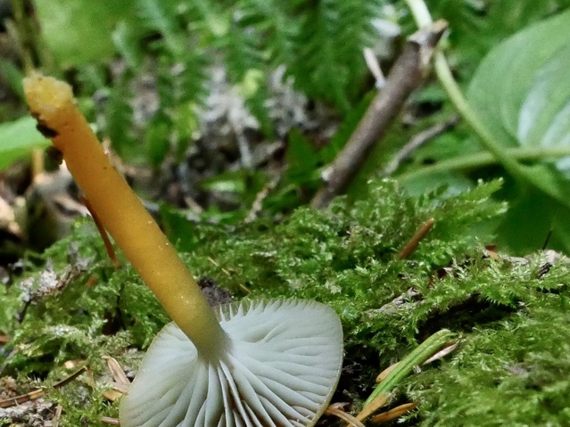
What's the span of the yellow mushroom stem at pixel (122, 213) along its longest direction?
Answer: Roughly 1.7 inches
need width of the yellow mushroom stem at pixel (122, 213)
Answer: Roughly 0.2 inches
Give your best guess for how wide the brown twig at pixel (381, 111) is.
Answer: Roughly 0.2 inches
